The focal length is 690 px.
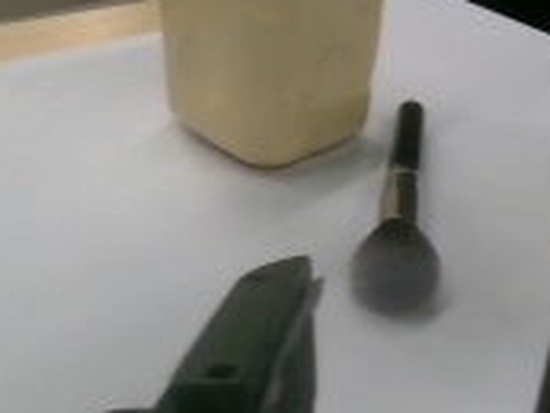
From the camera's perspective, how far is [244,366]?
7.3cm

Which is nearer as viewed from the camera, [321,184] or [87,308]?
[87,308]

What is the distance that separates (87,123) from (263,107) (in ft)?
0.323

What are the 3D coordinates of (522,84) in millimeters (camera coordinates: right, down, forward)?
(162, -80, 440)

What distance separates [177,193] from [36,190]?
5.6cm

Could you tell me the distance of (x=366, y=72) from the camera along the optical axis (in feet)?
1.094

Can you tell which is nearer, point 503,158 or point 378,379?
point 378,379

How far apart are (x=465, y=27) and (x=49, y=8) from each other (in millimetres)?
1289

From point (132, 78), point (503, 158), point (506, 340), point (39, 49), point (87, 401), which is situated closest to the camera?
point (87, 401)

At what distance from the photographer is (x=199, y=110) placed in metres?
0.334

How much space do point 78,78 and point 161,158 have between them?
0.093 meters

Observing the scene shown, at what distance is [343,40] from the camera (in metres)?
0.311

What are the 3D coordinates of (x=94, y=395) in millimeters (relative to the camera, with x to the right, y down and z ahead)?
(-54, 58, 220)

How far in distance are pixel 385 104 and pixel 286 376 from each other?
1.102 feet

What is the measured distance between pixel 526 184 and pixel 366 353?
0.154 meters

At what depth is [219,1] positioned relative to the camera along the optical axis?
11.59 inches

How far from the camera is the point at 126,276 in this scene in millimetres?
267

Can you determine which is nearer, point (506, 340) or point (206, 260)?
point (506, 340)

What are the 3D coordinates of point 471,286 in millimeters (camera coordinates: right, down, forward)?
(79, 32, 270)

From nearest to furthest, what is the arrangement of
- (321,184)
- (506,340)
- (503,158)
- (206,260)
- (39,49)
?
(506,340), (206,260), (321,184), (503,158), (39,49)

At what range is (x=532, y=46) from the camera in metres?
0.501

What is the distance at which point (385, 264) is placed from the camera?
0.245 m

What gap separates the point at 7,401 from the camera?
0.217 m
